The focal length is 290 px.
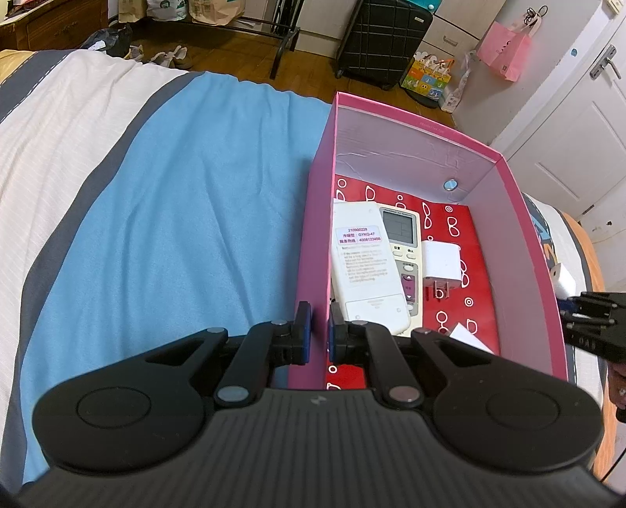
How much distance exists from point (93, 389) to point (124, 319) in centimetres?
17.9

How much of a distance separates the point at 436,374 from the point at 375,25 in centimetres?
146.6

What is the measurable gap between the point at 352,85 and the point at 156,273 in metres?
1.412

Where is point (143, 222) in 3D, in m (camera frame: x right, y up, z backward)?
(-0.163, 0.020, -0.241)

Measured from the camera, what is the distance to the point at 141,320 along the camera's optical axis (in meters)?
0.201

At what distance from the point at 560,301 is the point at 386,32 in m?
1.322

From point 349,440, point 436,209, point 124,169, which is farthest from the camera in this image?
point 436,209

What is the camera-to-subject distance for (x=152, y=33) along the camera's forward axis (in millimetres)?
1096

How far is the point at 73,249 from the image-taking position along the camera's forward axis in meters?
0.204

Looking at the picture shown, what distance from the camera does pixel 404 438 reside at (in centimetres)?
4.7

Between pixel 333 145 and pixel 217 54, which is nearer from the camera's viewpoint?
pixel 333 145

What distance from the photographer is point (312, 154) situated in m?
0.349

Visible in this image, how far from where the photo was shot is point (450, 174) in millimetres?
314

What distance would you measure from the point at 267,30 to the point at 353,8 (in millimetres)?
486

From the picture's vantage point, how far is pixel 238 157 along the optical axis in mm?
313

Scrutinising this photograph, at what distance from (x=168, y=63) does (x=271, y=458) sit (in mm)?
1346

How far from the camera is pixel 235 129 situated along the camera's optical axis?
334 millimetres

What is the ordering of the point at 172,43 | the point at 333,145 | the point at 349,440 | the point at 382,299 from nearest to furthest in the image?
the point at 349,440, the point at 333,145, the point at 382,299, the point at 172,43

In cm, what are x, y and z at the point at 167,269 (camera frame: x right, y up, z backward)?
(-12.8, -2.2, -22.9)

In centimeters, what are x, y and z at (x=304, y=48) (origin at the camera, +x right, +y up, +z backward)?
(-6.8, 108.1, -136.5)

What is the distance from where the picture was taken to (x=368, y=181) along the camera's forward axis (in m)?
0.326

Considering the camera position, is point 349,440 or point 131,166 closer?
point 349,440

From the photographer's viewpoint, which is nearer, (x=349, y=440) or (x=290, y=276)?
(x=349, y=440)
